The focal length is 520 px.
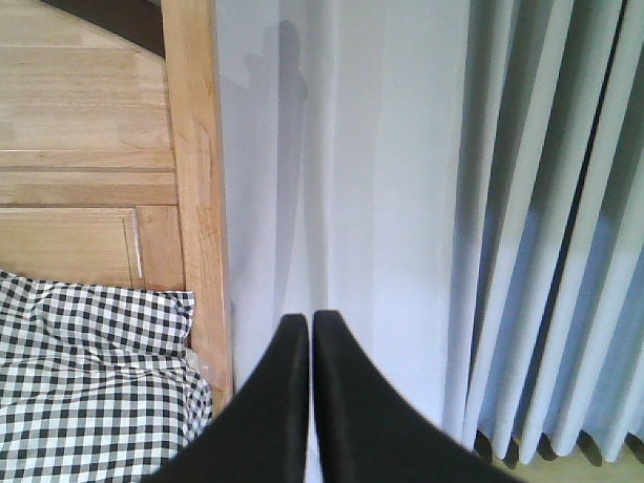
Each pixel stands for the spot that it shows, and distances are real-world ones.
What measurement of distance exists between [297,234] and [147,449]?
417mm

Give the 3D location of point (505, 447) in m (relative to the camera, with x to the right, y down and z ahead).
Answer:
(0.425, 0.478, 1.259)

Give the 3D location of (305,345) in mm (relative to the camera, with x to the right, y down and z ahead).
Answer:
(-3, 20, 101)

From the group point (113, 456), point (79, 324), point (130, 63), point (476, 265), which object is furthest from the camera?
point (476, 265)

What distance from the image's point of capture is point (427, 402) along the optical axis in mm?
1009

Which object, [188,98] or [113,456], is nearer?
[113,456]

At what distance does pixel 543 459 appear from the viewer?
4.340 ft

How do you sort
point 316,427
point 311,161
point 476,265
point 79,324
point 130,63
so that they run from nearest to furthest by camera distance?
point 316,427 < point 130,63 < point 79,324 < point 311,161 < point 476,265

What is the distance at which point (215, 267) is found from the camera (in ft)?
2.641

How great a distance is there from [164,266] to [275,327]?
0.269m

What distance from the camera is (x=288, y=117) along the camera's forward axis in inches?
33.92

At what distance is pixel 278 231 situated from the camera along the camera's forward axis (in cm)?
92.5

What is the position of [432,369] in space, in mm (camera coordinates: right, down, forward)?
(203, 235, 986)

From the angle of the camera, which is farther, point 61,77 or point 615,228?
point 615,228

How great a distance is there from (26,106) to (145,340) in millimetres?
373

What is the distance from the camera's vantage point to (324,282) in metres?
0.882

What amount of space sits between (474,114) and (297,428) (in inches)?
36.65

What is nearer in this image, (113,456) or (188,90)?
(113,456)

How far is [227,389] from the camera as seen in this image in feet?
3.006

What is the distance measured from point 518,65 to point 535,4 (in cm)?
10.0

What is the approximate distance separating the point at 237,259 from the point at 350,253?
7.97 inches

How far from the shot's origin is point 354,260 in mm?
906

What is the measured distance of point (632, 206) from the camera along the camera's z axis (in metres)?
1.023
